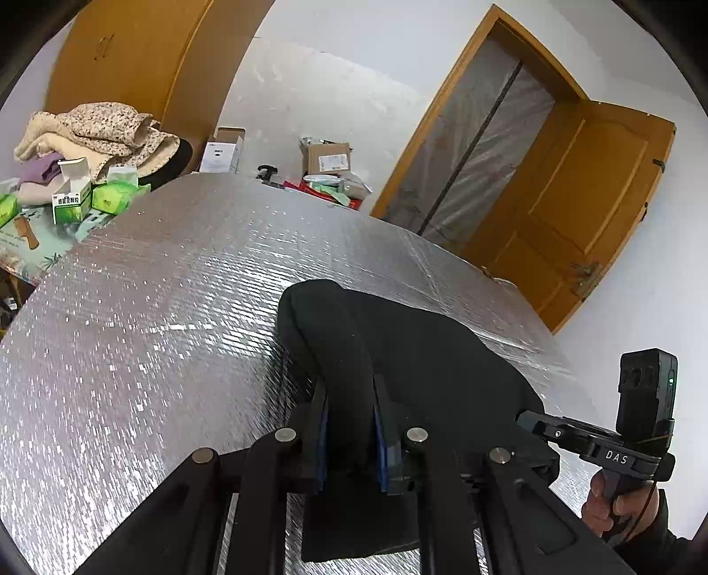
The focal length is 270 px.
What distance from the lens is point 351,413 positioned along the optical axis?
9.7 cm

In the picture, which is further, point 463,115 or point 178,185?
point 463,115

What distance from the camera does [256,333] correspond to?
8.61 inches

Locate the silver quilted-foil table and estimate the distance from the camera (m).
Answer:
(155, 310), 0.186 m

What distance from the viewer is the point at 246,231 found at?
0.327 m

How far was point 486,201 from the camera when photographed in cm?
166.4

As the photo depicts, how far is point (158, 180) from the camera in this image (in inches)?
19.95

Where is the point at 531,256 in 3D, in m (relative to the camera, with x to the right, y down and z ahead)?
(0.987, -0.294, 1.230)

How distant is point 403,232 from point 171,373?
1.790ft

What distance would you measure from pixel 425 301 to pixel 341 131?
115.7cm

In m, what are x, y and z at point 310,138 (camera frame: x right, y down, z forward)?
(-0.199, -0.850, 1.144)

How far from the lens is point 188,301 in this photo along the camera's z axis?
0.209 meters

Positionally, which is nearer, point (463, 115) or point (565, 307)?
point (565, 307)

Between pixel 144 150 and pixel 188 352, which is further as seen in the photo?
pixel 144 150

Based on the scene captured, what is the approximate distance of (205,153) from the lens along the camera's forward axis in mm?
1005

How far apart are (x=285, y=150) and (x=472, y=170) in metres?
1.201

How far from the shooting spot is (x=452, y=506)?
0.048 metres

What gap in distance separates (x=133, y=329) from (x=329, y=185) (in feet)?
3.644

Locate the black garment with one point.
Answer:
(425, 363)
